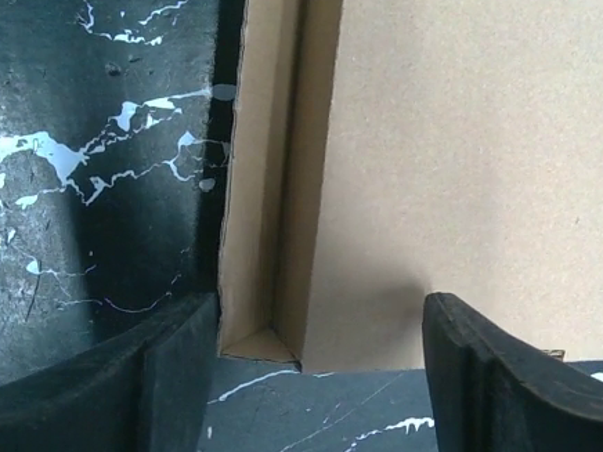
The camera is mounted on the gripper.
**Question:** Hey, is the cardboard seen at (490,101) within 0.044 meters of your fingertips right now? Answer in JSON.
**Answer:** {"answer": false}

